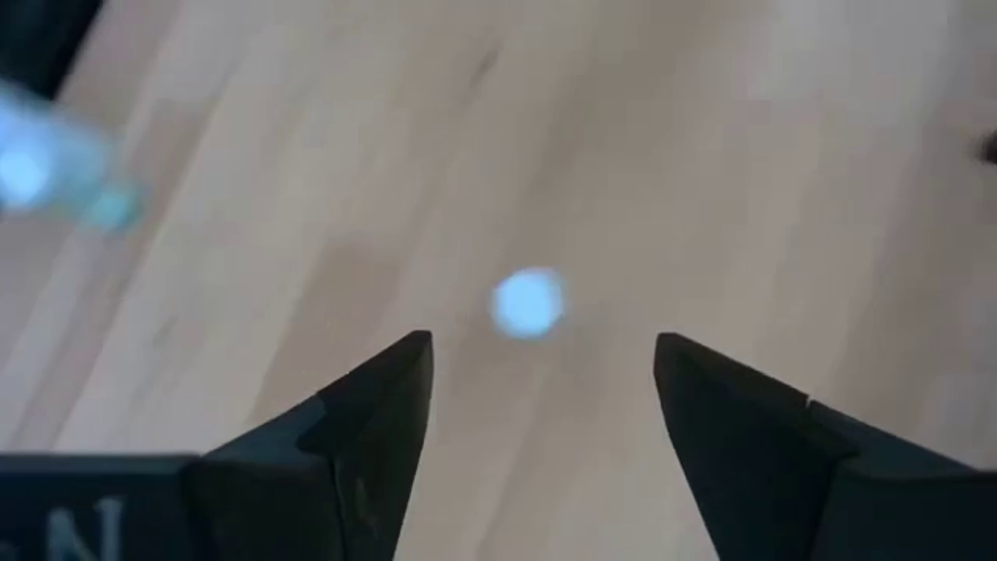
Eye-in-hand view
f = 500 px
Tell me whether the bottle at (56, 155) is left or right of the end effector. left
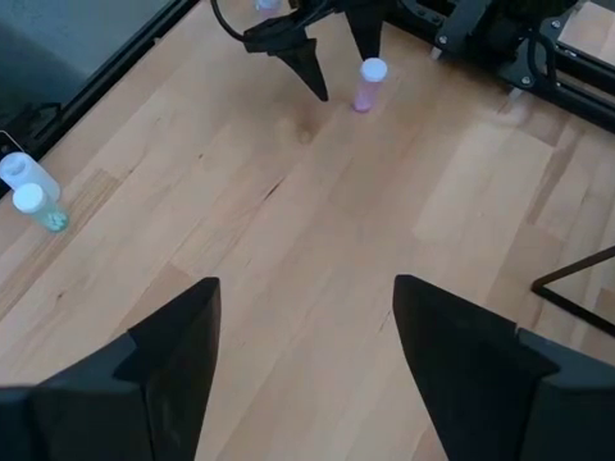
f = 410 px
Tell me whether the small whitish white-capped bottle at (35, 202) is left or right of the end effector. left
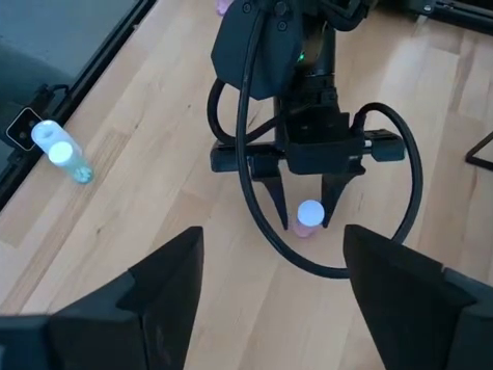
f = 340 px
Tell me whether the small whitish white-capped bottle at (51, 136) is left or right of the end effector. left
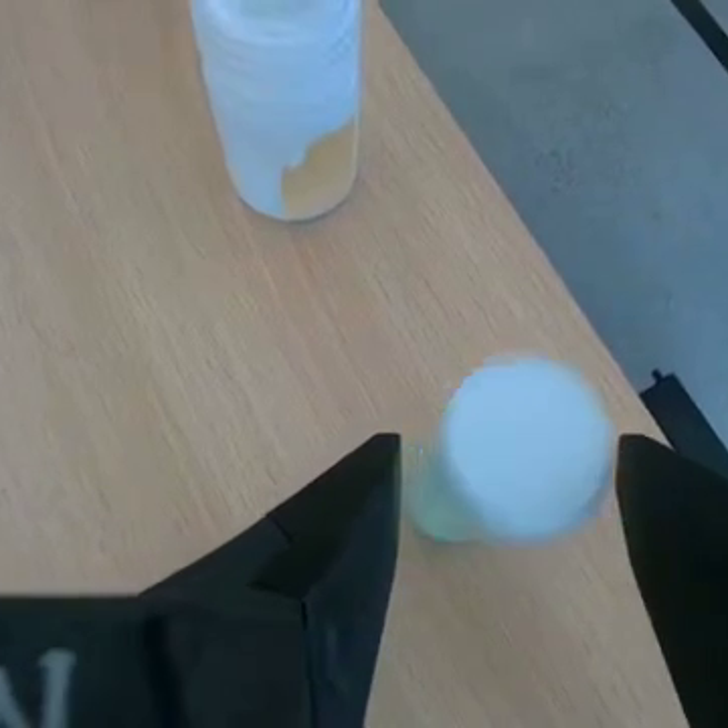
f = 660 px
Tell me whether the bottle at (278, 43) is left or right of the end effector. left
